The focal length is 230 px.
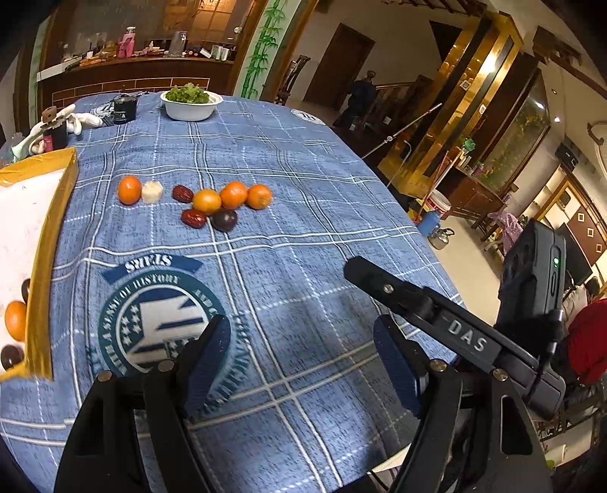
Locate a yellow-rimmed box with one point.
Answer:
[57, 227]

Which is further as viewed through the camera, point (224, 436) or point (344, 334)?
point (344, 334)

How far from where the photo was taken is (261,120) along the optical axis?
1.719ft

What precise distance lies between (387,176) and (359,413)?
2.331 m

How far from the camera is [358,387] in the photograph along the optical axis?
0.185 meters

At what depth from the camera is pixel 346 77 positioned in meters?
3.807

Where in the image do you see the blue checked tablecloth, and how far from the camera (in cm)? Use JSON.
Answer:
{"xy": [303, 189], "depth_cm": 37.5}

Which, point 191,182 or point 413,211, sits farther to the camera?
point 413,211

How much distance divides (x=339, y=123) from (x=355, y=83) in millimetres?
665

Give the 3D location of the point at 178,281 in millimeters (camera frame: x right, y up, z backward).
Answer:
(-115, -24, -195)

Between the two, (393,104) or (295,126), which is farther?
(393,104)

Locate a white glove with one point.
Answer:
[82, 119]

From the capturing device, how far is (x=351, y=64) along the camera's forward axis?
3579mm

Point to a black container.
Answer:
(125, 107)

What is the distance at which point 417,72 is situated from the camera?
11.088ft

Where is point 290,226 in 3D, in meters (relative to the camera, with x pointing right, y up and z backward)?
(-0.015, 0.038, -0.304)

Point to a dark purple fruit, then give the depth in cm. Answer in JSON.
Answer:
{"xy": [223, 219], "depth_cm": 24.5}

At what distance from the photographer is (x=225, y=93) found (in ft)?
3.264

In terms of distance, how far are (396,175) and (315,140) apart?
180.5 cm

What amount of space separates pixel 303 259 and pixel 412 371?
20.7 centimetres

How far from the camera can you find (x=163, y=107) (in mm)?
410

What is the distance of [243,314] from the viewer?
0.202 metres
